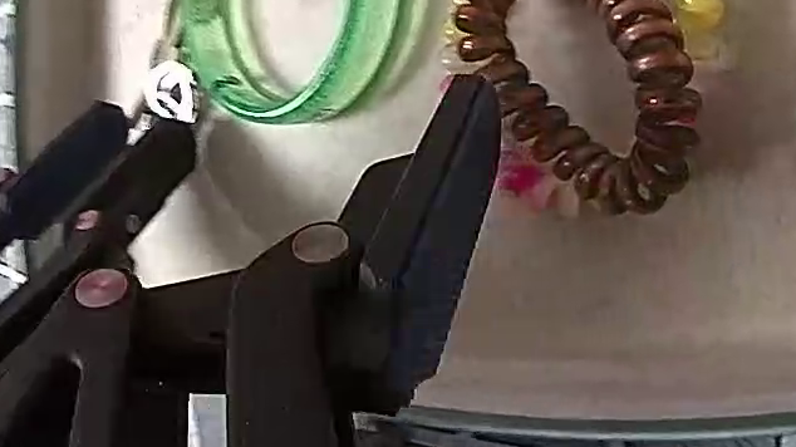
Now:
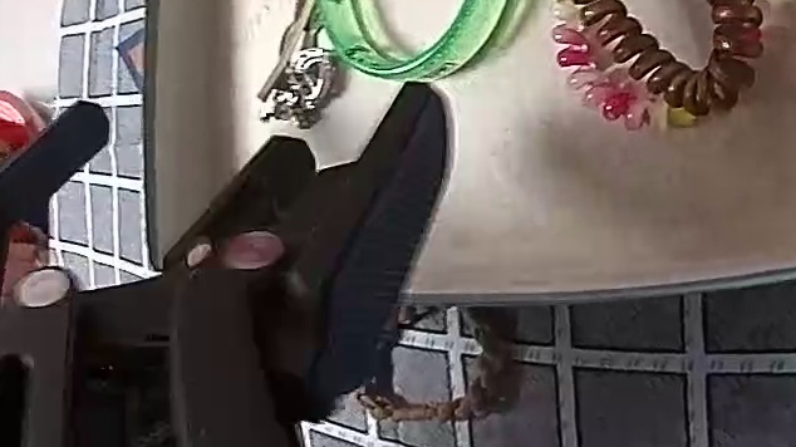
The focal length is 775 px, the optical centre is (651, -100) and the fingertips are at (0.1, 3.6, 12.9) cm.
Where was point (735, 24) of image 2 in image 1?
[663, 107]
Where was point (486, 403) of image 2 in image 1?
out of view
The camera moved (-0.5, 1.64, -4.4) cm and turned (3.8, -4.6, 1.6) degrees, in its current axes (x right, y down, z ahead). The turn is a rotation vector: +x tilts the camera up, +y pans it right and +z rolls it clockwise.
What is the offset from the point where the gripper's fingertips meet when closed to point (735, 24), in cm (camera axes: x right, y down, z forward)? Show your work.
Same point in image 1: (663, 107)
Lens distortion: small
Corrected for the turn = (663, 107) rotated by (-3.8, 4.6, -1.6) degrees = (733, 163)
Disparity in y = 163 - 24 = 139 px
Pixels from centre = 163 - (-100) = 263 px
Depth = (focal length · move down - pixels from centre · move ahead) / disparity = (775 · 1.64 - 263 · (-4.4)) / 139 = (1271 - (-1157.2)) / 139 = 2428.2 / 139 = 17.5 cm
Right of the camera = (x - centre x) · depth / focal length = (735 - 651) · 17.5 / 775 = 1.9 cm
Down from the camera = (y - centre y) · depth / focal length = (24 - (-100)) · 17.5 / 775 = 2.8 cm
Offset = (right, down, depth) - fingertips = (1.9, 2.8, 17.5) - (0.1, 3.6, 12.9) = (1.8, -0.8, 4.6) cm
Between the fingers? no
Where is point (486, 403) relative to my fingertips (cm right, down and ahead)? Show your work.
Same point in image 1: out of view, so can't triangulate
Depth by eye ≈ 18.7 cm
Right of the camera ≈ -4.8 cm
Down from the camera ≈ 14.6 cm
Offset = (right, down, depth) - fingertips = (-4.8, 14.6, 18.7) - (0.1, 3.6, 12.9) = (-4.9, 11.0, 5.8) cm
Between the fingers? no
